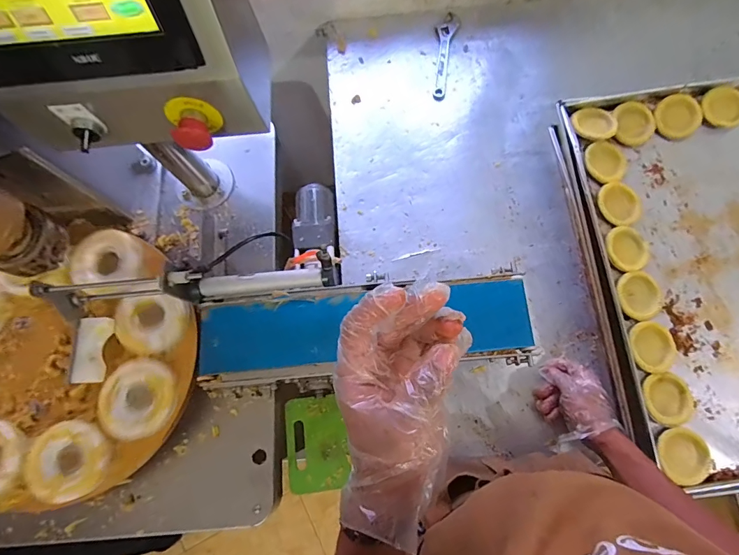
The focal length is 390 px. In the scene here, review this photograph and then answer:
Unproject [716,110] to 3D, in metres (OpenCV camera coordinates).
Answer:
(0.565, -0.270, 0.613)

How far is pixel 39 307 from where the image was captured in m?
0.63

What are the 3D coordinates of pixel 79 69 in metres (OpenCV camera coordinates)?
(-0.268, -0.193, 0.401)

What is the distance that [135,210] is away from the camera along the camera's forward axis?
699 millimetres

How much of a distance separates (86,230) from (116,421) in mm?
315

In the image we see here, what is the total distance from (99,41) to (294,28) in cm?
60.7

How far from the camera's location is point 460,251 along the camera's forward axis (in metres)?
0.67

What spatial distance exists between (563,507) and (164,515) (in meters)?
0.55

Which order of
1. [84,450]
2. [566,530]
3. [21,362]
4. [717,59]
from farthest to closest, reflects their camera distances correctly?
1. [717,59]
2. [21,362]
3. [84,450]
4. [566,530]

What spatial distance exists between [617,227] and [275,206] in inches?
21.98

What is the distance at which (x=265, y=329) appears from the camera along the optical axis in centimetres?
59.2

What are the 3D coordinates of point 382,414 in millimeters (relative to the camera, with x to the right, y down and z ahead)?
(9, 83, 235)

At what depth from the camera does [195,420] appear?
1.965 feet

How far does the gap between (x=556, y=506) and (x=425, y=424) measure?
0.16m

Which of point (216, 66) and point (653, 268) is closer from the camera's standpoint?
point (216, 66)

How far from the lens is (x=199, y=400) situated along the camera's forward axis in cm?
60.1

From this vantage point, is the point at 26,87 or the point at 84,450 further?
the point at 84,450

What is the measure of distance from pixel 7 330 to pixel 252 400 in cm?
36.4

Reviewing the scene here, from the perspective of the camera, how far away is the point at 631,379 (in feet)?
1.69

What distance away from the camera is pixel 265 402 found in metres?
0.60

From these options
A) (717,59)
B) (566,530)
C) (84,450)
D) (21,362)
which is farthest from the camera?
(717,59)

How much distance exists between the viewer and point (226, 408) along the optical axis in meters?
0.60

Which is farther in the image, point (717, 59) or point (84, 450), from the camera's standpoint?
point (717, 59)
